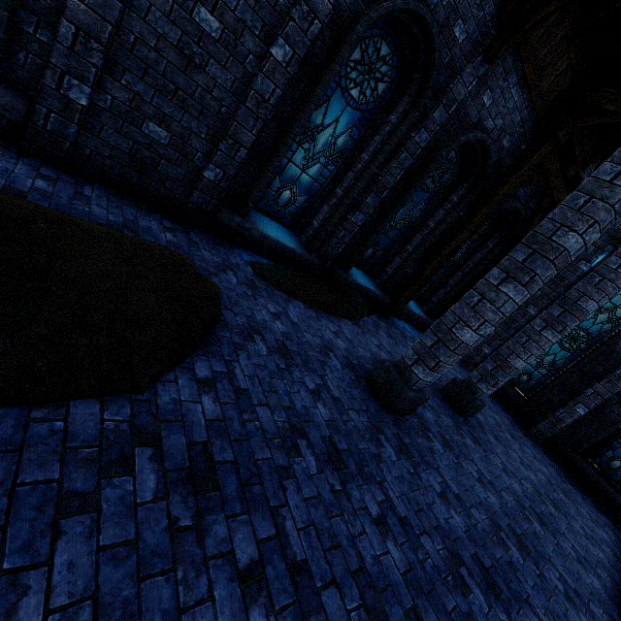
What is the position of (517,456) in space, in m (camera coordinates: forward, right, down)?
(7.25, 4.84, 3.41)

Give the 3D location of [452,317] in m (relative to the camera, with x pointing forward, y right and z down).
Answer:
(4.45, 2.04, 0.10)

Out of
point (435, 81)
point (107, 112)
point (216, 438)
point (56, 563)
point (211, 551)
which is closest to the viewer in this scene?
point (56, 563)

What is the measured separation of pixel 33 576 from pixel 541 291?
12905mm

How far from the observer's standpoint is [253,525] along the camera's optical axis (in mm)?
2174

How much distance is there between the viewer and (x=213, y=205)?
5.34 meters

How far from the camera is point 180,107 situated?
4.32 m

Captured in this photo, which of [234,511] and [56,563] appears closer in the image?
[56,563]

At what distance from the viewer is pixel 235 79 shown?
4.37 meters

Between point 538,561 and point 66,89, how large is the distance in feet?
28.1

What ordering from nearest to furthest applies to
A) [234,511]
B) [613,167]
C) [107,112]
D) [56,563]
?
1. [56,563]
2. [234,511]
3. [613,167]
4. [107,112]

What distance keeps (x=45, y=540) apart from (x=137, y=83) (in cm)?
482

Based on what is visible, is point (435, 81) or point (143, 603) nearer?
point (143, 603)

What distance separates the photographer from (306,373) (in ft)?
13.6

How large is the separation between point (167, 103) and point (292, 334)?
3.64 metres

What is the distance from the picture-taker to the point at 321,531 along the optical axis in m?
2.48

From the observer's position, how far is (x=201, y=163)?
489cm

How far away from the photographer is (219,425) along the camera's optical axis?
263 cm

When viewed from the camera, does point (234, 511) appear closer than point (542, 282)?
Yes

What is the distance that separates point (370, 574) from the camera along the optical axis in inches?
96.7

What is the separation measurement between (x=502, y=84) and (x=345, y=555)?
8.25 m

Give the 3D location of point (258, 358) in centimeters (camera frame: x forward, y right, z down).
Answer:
(372, -62, 58)

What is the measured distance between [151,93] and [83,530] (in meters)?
4.81
